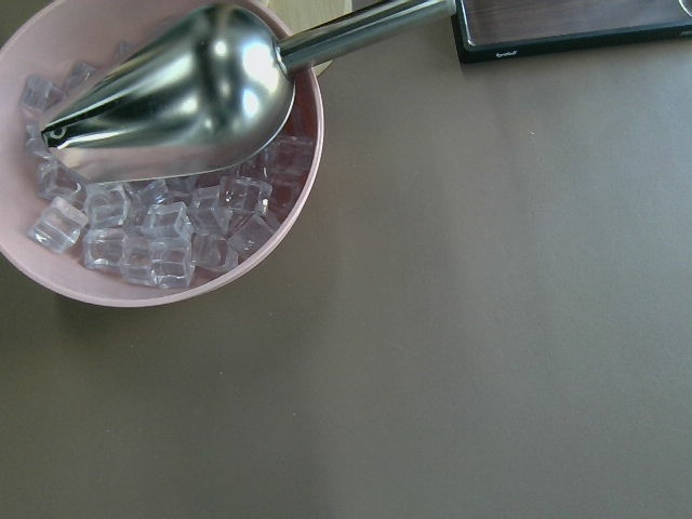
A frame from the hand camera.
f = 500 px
Input: What depth would a depth sensor at the camera report for pixel <42, 217> in millimeters? Reply in plain English.
Output: Estimated at 298 millimetres.
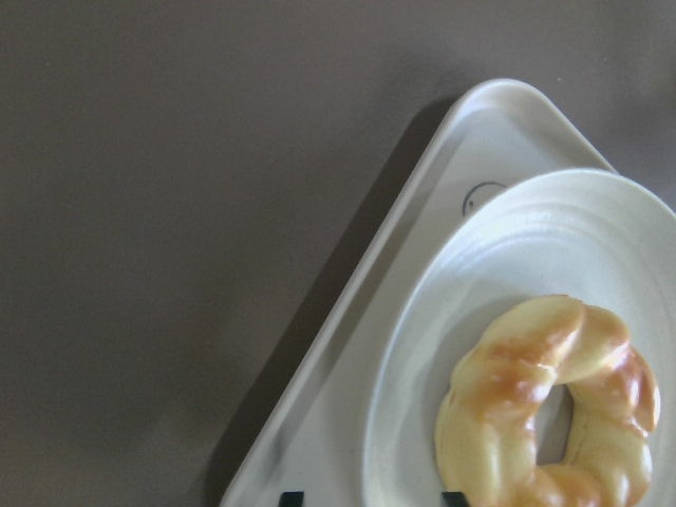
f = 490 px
Input: What depth would a depth sensor at the camera report for pixel <382, 452> in millimeters? Reply in plain English.
Output: Estimated at 181 millimetres.
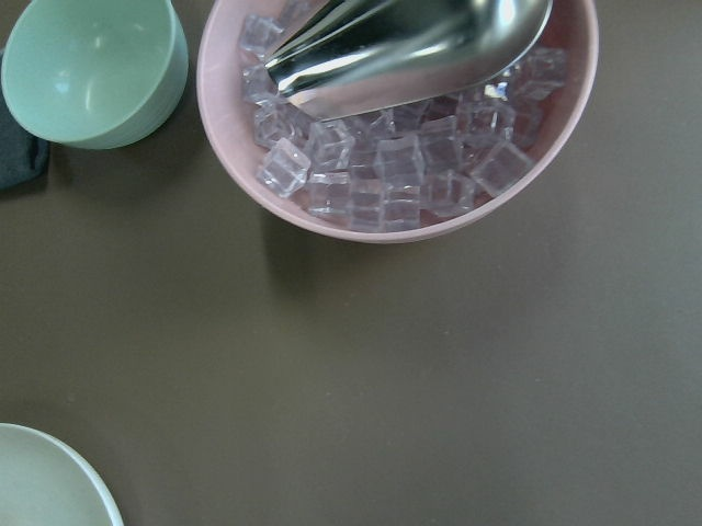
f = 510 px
Input: What depth would a depth sensor at the camera report for pixel <638, 243> in millimeters? Reply in plain English.
Output: Estimated at 300 millimetres.
